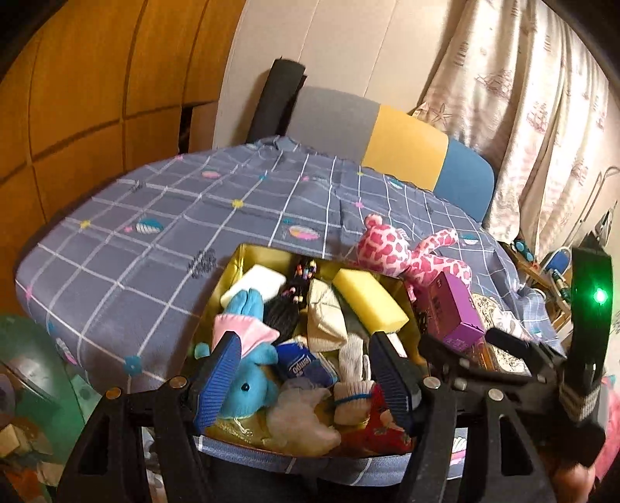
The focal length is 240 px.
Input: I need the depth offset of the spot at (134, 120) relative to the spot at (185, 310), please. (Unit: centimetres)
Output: 26.0
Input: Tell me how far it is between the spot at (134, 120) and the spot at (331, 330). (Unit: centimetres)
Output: 92.2
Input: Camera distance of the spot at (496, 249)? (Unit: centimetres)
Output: 75.2
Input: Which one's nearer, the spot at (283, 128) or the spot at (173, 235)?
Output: spot at (173, 235)
